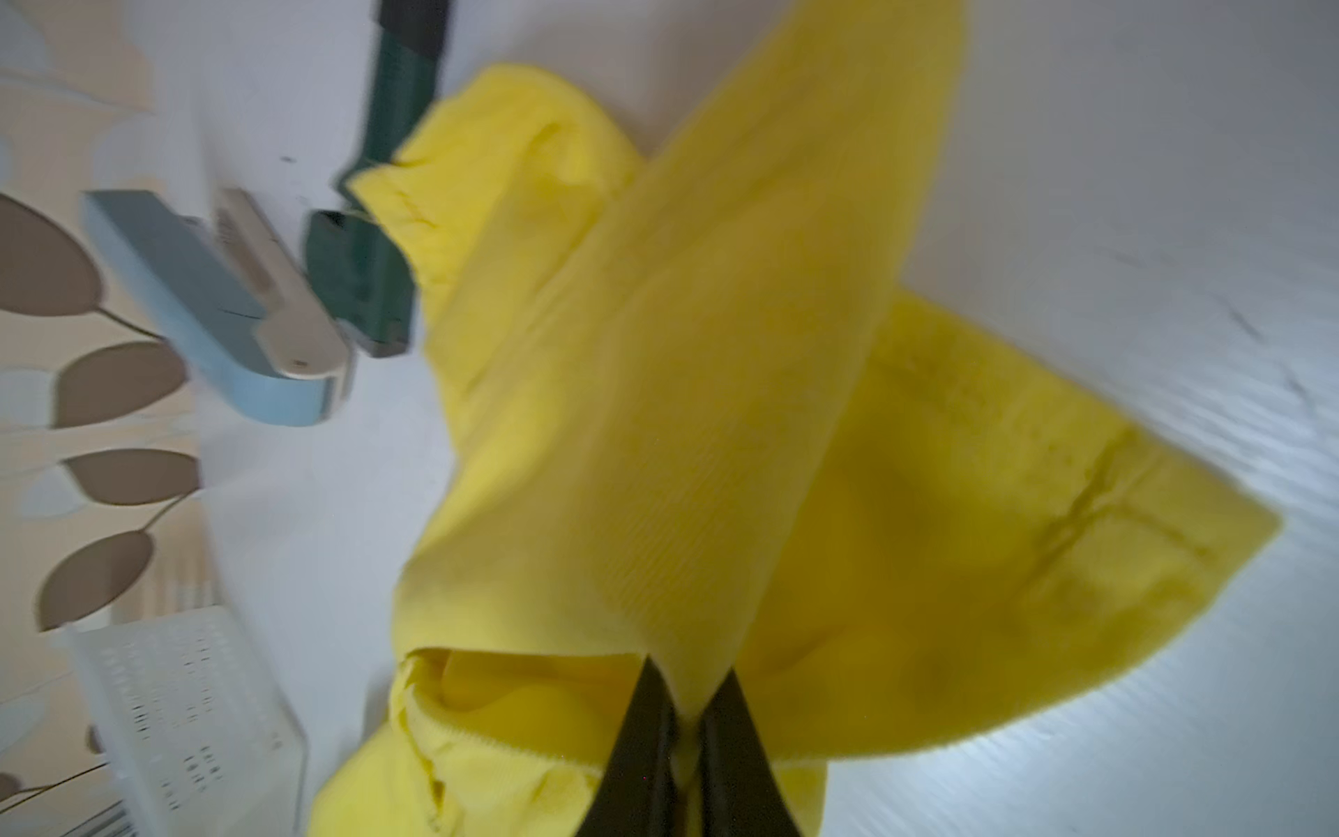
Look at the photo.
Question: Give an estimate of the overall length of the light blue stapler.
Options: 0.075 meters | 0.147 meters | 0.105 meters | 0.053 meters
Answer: 0.147 meters

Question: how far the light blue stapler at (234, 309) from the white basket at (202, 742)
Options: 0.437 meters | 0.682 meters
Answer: 0.437 meters

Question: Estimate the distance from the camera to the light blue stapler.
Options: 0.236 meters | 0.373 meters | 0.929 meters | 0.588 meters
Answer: 0.236 meters

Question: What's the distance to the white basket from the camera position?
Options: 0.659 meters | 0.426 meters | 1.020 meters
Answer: 0.426 meters

